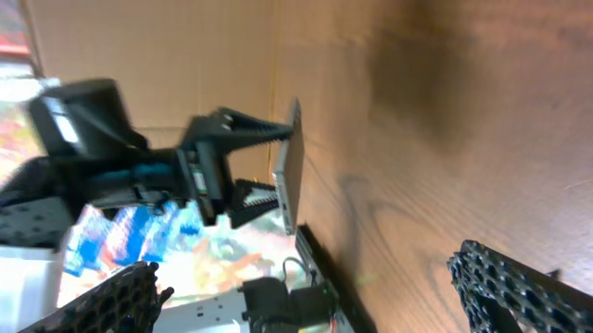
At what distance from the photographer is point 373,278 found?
1.392ft

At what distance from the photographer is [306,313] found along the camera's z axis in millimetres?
486

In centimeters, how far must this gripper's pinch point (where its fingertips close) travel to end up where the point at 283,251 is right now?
112.8

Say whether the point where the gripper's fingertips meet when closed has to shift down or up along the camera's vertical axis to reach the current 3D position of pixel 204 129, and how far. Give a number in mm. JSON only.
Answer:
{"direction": "up", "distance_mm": 67}

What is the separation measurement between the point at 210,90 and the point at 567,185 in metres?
0.807

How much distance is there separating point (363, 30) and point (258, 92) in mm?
517

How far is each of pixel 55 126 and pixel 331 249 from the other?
453mm

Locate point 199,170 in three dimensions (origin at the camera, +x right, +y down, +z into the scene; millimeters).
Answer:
(-85, 5, 271)

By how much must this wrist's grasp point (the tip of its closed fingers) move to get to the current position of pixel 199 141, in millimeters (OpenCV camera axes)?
(-81, -55, 166)

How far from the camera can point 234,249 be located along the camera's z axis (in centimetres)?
113.1

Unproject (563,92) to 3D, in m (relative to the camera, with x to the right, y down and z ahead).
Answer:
(0.175, -0.047, 0.193)

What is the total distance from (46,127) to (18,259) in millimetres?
130

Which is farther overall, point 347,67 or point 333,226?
point 333,226

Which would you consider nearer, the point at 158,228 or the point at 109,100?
the point at 109,100

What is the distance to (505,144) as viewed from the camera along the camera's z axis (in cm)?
23.2

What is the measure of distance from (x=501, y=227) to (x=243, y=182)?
0.250 m

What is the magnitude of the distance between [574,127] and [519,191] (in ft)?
0.187

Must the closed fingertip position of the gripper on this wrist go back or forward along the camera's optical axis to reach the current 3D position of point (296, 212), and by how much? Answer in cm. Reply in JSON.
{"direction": "forward", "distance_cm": 19.5}

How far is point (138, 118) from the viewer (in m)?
0.824

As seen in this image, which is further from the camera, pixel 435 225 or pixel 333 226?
pixel 333 226

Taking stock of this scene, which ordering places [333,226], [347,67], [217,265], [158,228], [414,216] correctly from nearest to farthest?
1. [414,216]
2. [347,67]
3. [333,226]
4. [158,228]
5. [217,265]

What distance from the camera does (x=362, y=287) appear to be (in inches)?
17.87

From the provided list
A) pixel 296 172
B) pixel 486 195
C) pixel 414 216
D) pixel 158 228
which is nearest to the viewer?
pixel 486 195

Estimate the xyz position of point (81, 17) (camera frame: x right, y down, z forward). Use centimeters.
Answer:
(-50.2, -35.0, 70.2)

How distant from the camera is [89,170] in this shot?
0.275 m

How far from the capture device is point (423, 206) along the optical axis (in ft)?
1.055

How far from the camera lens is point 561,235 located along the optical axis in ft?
0.653
